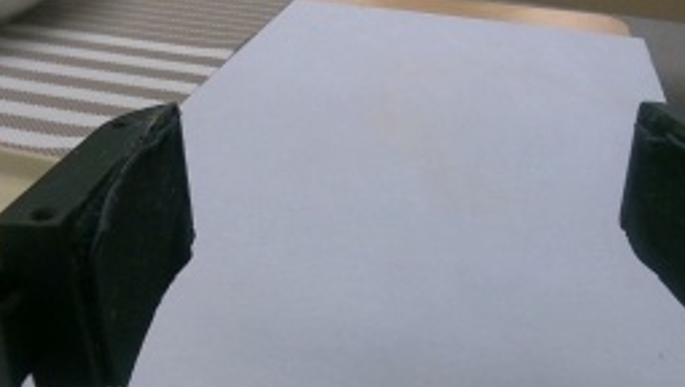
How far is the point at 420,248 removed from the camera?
8.51 inches

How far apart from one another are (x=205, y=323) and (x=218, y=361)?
0.015m

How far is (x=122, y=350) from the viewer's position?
0.080 meters

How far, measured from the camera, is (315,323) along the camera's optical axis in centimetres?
18.9

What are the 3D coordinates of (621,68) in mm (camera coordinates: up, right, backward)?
(75, 168, -340)

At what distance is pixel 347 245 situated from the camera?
0.716 ft

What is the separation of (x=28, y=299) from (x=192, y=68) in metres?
0.283

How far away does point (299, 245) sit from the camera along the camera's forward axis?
218 millimetres

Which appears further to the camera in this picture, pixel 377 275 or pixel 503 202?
pixel 503 202

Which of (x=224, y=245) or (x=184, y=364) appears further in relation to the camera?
(x=224, y=245)

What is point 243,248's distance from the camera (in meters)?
0.217

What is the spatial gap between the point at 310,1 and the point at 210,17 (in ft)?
0.253

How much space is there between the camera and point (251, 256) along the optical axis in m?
0.213

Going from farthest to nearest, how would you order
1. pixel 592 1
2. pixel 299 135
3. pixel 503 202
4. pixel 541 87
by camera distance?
pixel 592 1 → pixel 541 87 → pixel 299 135 → pixel 503 202

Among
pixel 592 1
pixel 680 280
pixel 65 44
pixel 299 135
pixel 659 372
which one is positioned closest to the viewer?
pixel 680 280

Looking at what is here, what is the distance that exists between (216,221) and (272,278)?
3.8 cm

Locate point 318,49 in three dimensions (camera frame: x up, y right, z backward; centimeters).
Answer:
(9.0, -1.5, -35.9)

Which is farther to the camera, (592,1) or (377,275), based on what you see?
(592,1)

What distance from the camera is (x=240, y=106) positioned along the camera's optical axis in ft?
0.992

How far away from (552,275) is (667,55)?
219.7 centimetres

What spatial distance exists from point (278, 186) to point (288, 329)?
0.075 meters

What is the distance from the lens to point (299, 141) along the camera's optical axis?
10.85 inches

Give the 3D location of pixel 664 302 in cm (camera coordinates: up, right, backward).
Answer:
(-3.6, 10.8, -19.3)
